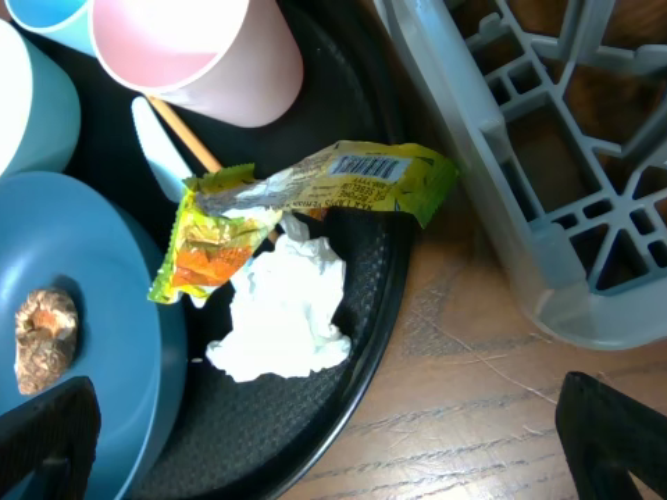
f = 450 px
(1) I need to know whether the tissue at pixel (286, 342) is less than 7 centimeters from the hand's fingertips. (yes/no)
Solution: no
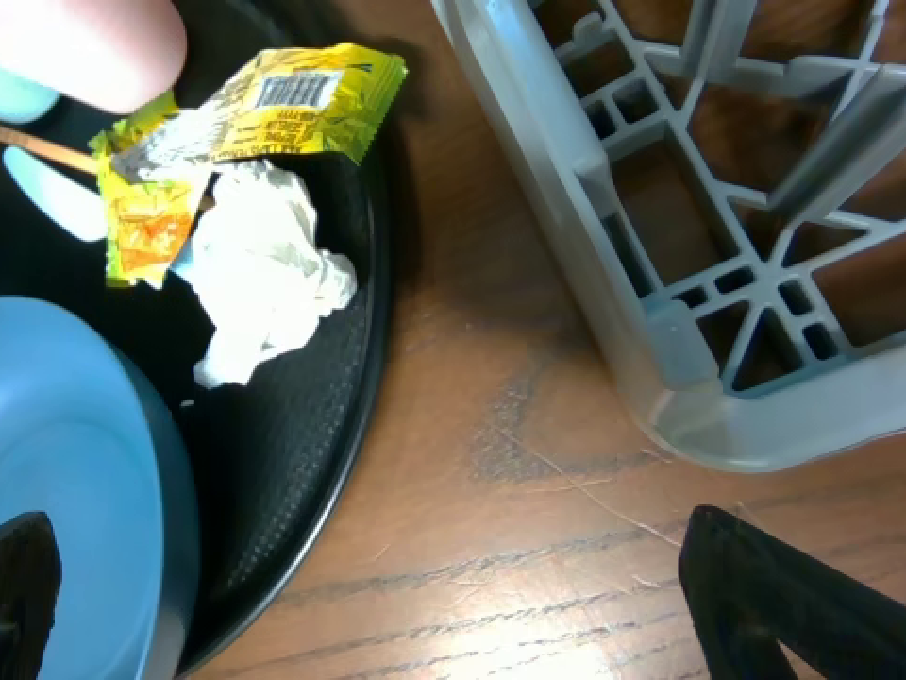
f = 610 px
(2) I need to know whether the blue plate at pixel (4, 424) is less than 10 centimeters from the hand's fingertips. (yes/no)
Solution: no
